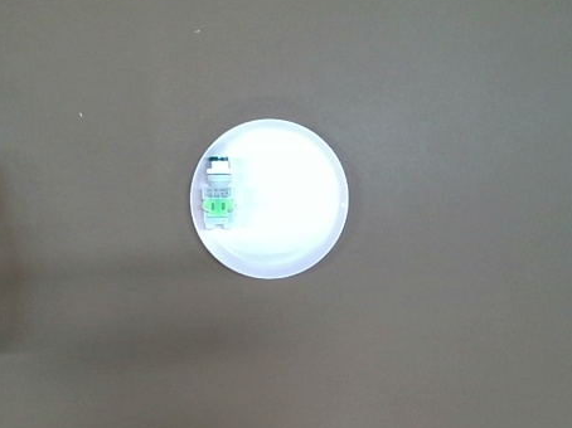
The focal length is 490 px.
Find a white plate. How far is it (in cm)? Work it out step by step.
Location: (290, 185)
Edges: (190, 198), (347, 198)
Size in pixels = 347 - 190 = 157 px
Physical size ≈ 18.3 cm
Depth = focal length × physical size / size in pixels = 490 × 18.3 / 157 = 57.1 cm
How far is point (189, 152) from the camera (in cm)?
57.7
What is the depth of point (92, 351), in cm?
62.1
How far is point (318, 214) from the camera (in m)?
0.581
